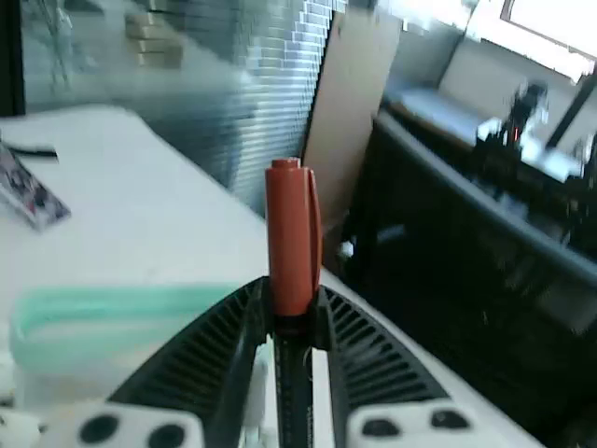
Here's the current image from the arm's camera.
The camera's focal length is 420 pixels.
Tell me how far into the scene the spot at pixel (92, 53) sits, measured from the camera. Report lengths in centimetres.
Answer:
About 72.8 cm.
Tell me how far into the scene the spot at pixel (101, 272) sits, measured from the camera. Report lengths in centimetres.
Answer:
About 46.7 cm.
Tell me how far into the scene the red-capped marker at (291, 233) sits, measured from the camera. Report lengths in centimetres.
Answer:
About 12.4 cm.
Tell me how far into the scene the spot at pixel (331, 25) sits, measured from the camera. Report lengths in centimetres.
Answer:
About 111.1 cm.
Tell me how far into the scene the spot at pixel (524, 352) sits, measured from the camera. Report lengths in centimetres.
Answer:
About 59.0 cm.
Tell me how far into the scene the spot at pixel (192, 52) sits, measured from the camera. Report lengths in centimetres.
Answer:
About 89.1 cm.
